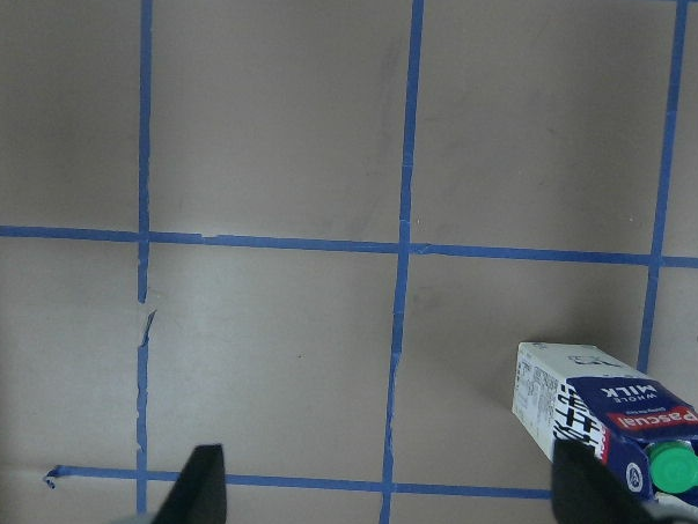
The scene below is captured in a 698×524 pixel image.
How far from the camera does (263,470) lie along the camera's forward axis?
0.536 m

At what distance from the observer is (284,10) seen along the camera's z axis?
1.580ft

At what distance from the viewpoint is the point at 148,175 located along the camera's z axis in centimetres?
50.1

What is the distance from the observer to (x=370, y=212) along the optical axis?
0.504 m

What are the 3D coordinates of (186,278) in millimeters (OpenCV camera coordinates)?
(-154, 15, 512)

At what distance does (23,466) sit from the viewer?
1.761 feet

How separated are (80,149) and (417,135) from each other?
313mm

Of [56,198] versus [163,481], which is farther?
[163,481]

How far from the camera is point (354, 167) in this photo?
0.499 meters

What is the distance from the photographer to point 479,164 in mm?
499

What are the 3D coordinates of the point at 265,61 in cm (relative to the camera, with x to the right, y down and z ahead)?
(-7.6, -18.2, 48.7)

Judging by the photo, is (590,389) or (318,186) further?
(318,186)

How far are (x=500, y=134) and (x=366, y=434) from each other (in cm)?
31.4

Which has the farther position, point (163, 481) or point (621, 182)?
point (163, 481)

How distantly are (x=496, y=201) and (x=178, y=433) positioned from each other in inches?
14.98

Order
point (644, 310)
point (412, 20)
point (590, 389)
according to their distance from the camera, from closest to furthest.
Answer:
point (590, 389)
point (412, 20)
point (644, 310)

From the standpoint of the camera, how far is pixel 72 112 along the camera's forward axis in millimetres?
493

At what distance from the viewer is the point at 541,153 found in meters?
0.498

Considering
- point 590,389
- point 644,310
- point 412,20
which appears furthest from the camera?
point 644,310

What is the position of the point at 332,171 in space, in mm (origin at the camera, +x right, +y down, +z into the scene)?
(-15, -84, 500)

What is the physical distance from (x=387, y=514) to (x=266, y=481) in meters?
0.125

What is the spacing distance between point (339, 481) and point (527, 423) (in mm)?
192

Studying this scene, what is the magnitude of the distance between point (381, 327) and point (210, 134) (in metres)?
0.242
